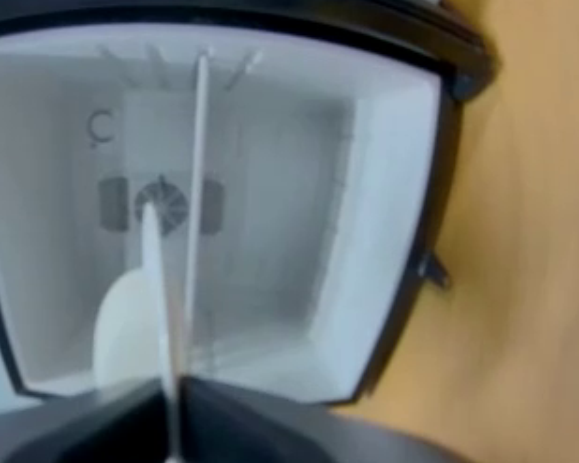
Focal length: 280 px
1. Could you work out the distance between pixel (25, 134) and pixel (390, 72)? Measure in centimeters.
Roughly 35.0 centimeters
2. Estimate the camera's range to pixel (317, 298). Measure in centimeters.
Roughly 44.1 centimeters
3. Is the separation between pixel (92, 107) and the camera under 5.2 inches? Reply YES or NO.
NO
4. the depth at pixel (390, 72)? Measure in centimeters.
Roughly 24.1 centimeters
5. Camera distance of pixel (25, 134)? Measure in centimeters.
Roughly 18.7 centimeters
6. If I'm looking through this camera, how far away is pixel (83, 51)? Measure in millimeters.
Roughly 157 millimeters
